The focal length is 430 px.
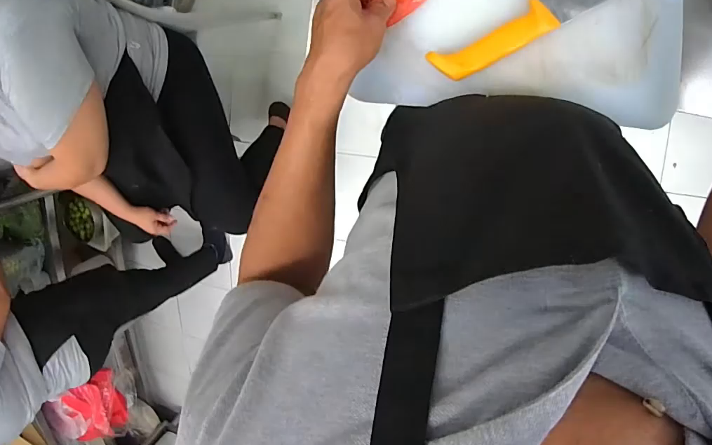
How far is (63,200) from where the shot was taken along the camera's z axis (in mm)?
1456

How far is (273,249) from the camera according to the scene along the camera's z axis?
15.07 inches

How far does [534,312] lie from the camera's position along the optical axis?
7.19 inches

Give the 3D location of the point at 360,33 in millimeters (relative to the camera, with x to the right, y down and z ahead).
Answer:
(1, -171, 364)

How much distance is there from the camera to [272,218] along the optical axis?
1.278ft

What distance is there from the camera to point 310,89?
0.376m

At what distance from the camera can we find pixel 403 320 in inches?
7.66

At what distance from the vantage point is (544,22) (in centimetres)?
37.1

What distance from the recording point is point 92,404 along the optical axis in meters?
1.241

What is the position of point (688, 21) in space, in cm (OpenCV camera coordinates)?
(39.6, -23.6, 36.0)

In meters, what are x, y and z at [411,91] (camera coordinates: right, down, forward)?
(0.059, -0.144, 0.455)

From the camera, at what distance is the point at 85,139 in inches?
24.59
